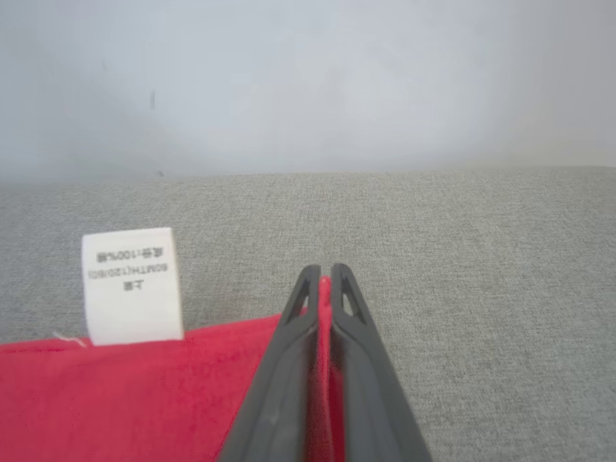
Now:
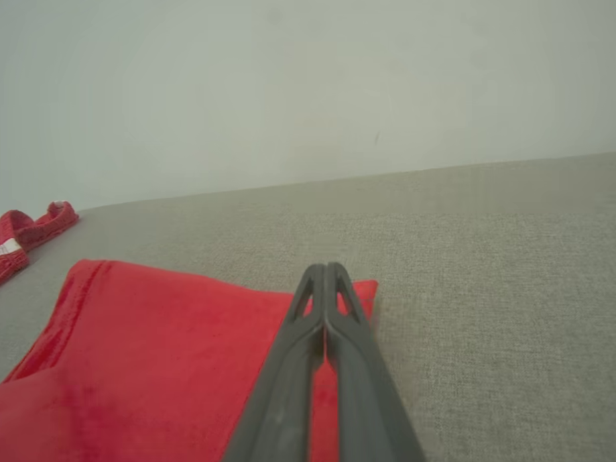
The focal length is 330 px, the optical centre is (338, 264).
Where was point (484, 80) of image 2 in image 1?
[291, 38]
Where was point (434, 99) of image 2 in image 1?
[219, 59]
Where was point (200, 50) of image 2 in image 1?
out of view
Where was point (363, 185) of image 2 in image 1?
[53, 239]
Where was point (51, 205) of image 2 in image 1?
out of view
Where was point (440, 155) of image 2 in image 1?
[245, 144]
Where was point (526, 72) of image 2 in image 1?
[349, 32]
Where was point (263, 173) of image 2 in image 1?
out of view
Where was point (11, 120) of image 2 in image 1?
out of view
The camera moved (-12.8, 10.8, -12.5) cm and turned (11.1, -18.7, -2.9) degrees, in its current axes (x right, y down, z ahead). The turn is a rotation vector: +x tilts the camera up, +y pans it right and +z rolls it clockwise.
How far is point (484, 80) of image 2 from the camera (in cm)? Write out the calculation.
Match in image 1: (291, 38)
Lens distortion: small
Corrected for the turn = (291, 38) rotated by (-11.1, 18.7, 2.9) degrees = (408, 121)
Disparity in x = 408 − 484 = -76 px
Pixels from centre = 408 − 338 = 70 px
Depth = (focal length × move right − pixels from centre × move ahead) ÷ disparity = (330 × (-12.8) − 70 × (-12.5)) ÷ (-76) = (-4224 − (-875)) ÷ (-76) = -3349 ÷ (-76) = 44.1 cm
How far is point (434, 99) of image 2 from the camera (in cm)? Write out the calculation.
Match in image 1: (219, 59)
Lens distortion: small
Corrected for the turn = (219, 59) rotated by (-11.1, 18.7, 2.9) degrees = (344, 145)
Disparity in x = 344 − 434 = -90 px
Pixels from centre = 344 − 338 = 6 px
Depth = (focal length × move right − pixels from centre × move ahead) ÷ disparity = (330 × (-12.8) − 6 × (-12.5)) ÷ (-90) = (-4224 − (-75)) ÷ (-90) = -4149 ÷ (-90) = 46.1 cm
